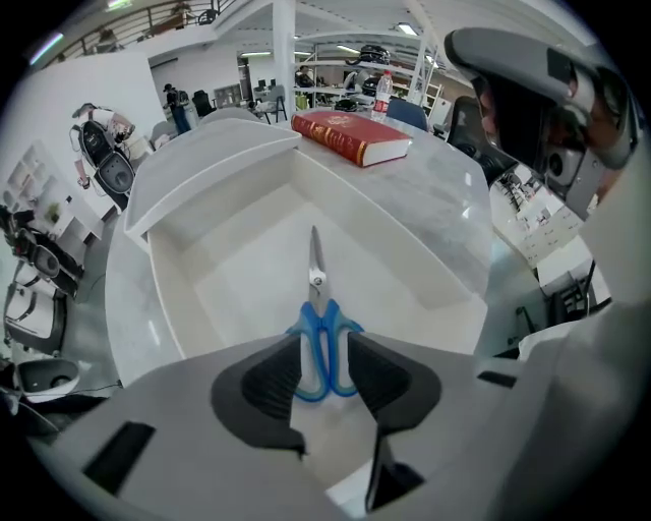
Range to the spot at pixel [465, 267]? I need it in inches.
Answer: It's about 6.6 in away.
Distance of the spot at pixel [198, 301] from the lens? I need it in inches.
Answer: The camera is 4.8 in from the spot at pixel [198, 301].
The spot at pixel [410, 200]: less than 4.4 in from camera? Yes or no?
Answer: No.
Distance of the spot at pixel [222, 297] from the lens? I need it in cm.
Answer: 12.6 cm from the camera.
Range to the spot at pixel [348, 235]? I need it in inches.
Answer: The depth is 6.6 in.
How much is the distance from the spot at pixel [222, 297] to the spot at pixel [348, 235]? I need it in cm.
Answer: Roughly 14.2 cm.
